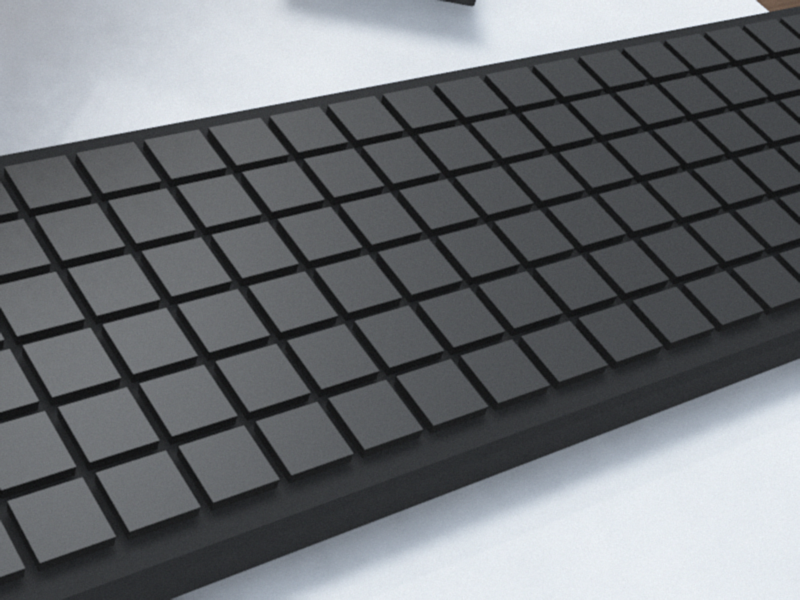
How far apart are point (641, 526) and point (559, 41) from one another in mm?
205

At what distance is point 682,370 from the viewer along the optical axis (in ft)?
1.210

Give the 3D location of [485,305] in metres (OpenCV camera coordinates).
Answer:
(0.022, 0.001, 0.368)

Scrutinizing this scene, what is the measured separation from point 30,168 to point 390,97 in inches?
4.31

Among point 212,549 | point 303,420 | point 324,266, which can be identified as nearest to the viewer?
point 212,549

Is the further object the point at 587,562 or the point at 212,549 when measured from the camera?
the point at 587,562

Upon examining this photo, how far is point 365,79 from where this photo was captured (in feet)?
1.478

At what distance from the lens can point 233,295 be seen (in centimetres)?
34.4

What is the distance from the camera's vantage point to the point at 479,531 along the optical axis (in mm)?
333

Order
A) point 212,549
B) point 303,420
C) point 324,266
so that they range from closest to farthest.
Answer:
point 212,549 < point 303,420 < point 324,266

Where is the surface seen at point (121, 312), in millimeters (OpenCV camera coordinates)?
(-64, 3, 333)

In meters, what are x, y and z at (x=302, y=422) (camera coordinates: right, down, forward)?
(-0.022, 0.027, 0.321)

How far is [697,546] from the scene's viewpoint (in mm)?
346

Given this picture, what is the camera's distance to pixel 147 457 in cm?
30.4

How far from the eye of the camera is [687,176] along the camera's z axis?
1.396ft

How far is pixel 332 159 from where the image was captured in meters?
0.390

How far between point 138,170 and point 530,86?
13.2 cm

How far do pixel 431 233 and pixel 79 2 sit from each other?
0.143 meters

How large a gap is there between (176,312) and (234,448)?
4.4 cm

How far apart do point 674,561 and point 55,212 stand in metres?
0.170

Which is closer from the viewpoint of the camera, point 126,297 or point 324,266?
point 126,297

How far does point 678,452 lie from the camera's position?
0.367 metres
